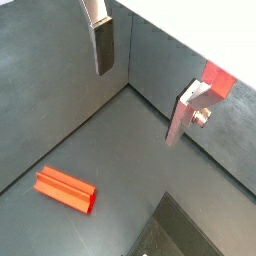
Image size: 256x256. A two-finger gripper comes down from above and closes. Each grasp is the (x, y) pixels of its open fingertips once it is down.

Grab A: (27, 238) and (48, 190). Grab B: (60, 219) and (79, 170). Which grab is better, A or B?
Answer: B

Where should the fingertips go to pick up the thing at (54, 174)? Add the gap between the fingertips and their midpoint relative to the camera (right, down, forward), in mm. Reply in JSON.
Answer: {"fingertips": [[58, 212], [74, 173]], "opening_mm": 57, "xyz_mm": [-104, 84, 278]}

